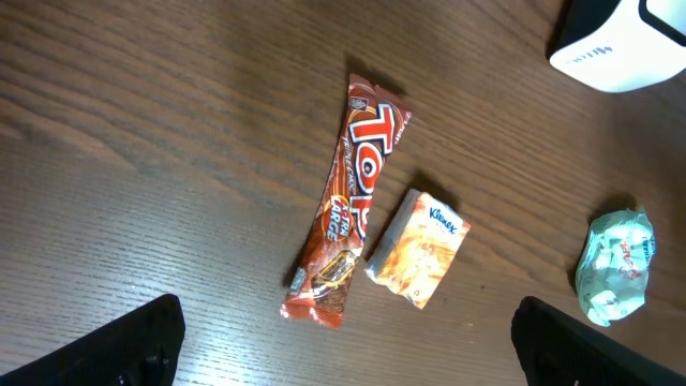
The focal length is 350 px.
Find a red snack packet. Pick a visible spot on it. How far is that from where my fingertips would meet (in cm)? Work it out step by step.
Where the fingertips would meet: pixel (342, 316), depth ≈ 9.5 cm
Red snack packet: pixel (377, 117), depth ≈ 22.6 cm
Forward = object depth - fingertip depth = 22.6 - 9.5 = 13.1 cm
Right of the fingertips ≈ 2.2 cm
Down from the fingertips ≈ -8.3 cm
Total distance = sqrt(forward^2 + right^2 + down^2) = sqrt(13.1^2 + 2.2^2 + (-8.3)^2) = 15.7 cm
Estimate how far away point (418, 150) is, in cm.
27.3
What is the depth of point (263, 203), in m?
0.244
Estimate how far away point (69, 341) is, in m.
0.221
